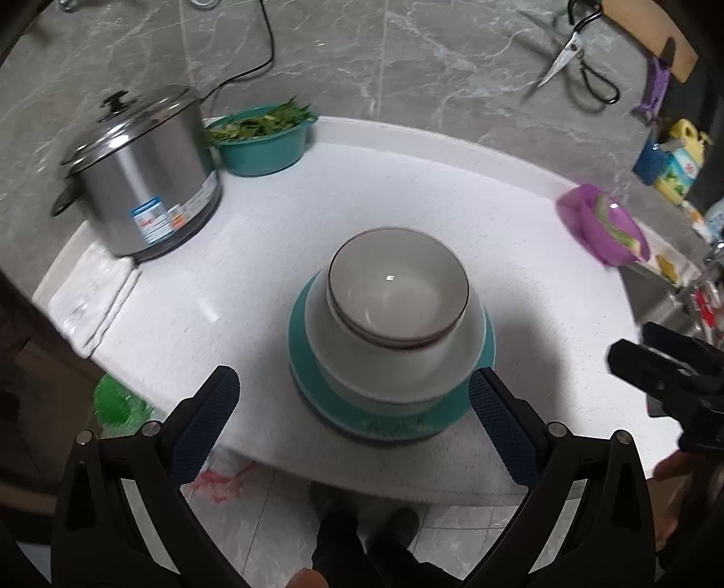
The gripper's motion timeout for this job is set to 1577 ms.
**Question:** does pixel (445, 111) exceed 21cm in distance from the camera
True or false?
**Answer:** True.

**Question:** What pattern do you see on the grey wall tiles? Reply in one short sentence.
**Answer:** The grey tiles have pale, marble-like veins.

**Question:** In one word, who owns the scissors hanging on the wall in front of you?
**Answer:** Unknown

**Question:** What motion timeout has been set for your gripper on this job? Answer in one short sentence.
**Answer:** My gripper's motion timeout is set to 1577 ms.

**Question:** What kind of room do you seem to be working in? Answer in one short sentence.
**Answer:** It looks like a kitchen.

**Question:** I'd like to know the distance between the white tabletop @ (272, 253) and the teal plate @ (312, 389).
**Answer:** 19.0cm.

